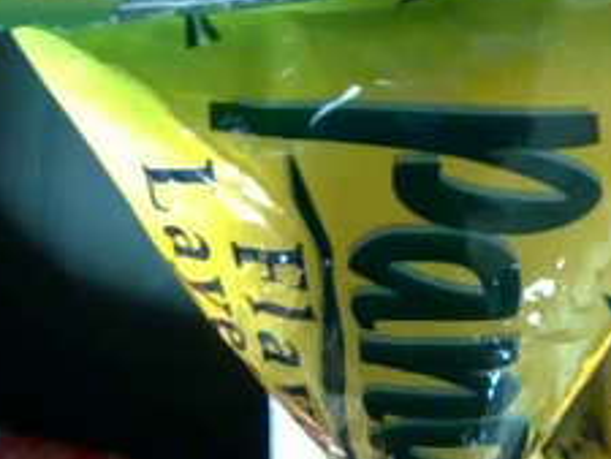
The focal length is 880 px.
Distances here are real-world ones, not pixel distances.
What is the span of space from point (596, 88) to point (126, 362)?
159 millimetres

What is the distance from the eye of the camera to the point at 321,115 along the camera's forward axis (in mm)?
65

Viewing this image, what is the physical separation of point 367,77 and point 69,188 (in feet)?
0.459

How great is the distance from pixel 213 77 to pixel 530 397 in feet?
0.118

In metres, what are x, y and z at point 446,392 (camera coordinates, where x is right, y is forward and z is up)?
(0.012, 0.072, -0.013)

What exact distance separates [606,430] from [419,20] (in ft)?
0.330

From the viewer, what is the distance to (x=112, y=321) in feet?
0.662

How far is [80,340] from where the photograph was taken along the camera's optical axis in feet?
0.674

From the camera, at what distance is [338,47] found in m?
0.065

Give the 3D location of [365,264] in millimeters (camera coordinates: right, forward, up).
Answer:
(5, 69, -3)

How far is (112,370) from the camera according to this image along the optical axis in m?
0.206

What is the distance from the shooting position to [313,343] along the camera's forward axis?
0.074 m

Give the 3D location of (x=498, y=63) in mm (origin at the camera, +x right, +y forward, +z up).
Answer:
(14, 63, 12)

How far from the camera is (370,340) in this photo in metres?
0.072

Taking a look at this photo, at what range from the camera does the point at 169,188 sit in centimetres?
7.2

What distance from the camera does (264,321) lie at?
74mm
